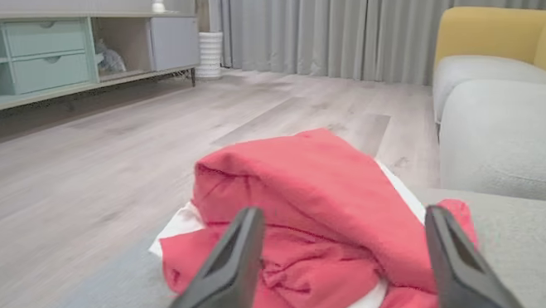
estimated 3D distance, the point at x=108, y=41 to the garment @ x=316, y=235: 9.1 feet
farther from camera (the garment @ x=316, y=235 vs the point at x=417, y=32): the point at x=417, y=32
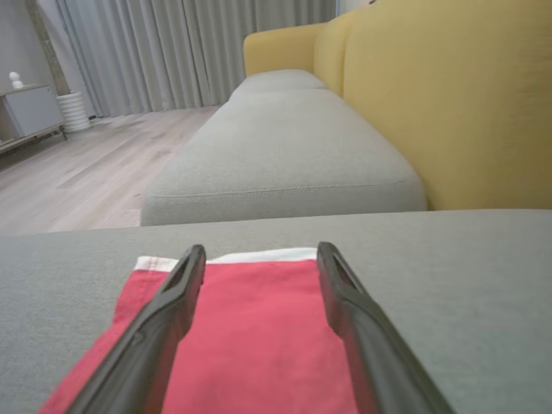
estimated 3D distance, the point at x=240, y=68 to the point at x=547, y=399: 12.0 feet
farther from camera (the point at x=397, y=200 vs the folded garment @ x=257, y=322): the point at x=397, y=200
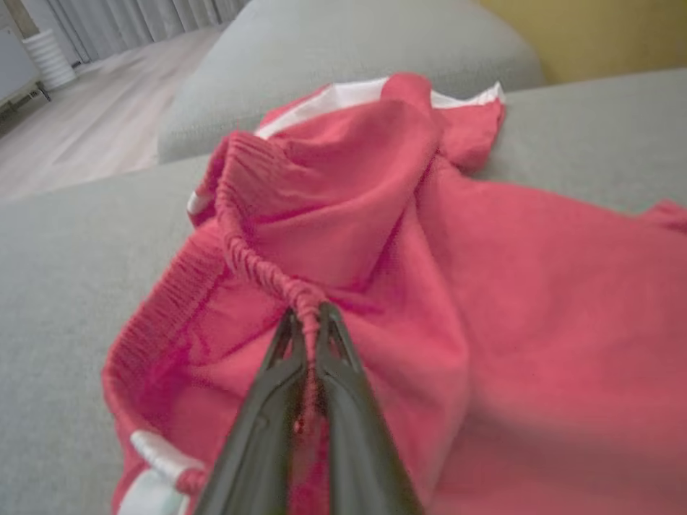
estimated 3D distance, the point at x=648, y=194 to the point at x=481, y=344: 0.4 feet
farther from camera (the point at x=648, y=194 vs the point at x=610, y=287): the point at x=648, y=194
